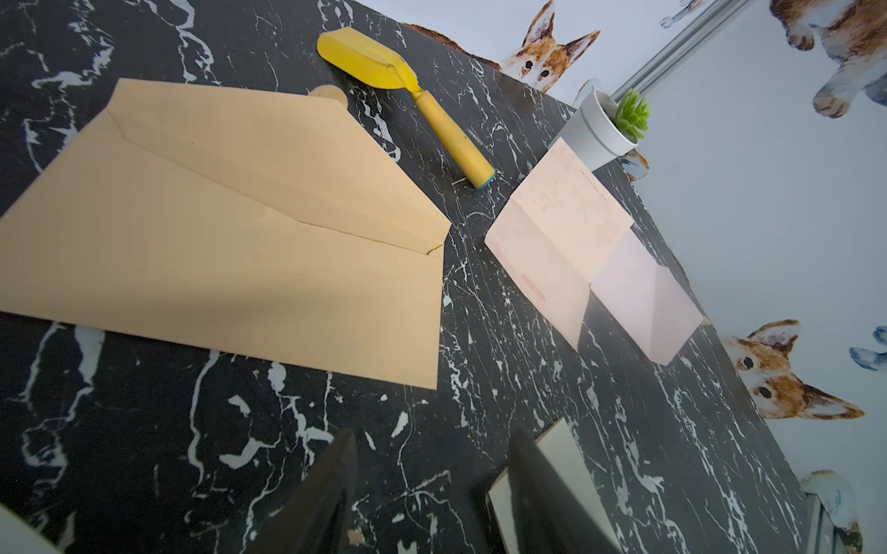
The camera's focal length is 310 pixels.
If the brown envelope at 223,222 were moved to exactly where the yellow shovel at 367,60 is, would it look bigger in the photo?
Answer: no
Suppose a person claims the yellow shovel at 367,60 is closer to the lens than the brown envelope at 223,222. Is that person wrong or right?
Answer: wrong
A scan reads the image's pixels row by row starting from the top. Which does it reach first, the yellow shovel at 367,60 or the brown envelope at 223,222?
Answer: the yellow shovel
Picture a shutter sliding up over the image from the bottom. Which gets covered first: the brown envelope at 223,222 or the yellow shovel at 367,60?
Answer: the brown envelope
Which is nearer the left edge of the frame, the yellow shovel at 367,60 or the brown envelope at 223,222?
Answer: the brown envelope
If someone said the camera shows the brown envelope at 223,222 on the gripper's right, would you agree or disagree?
Answer: disagree
